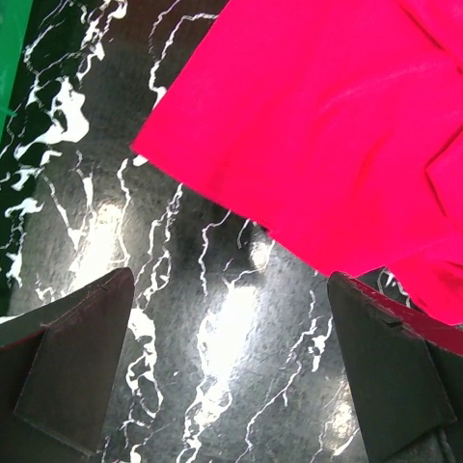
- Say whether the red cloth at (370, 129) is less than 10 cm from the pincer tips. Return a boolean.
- False
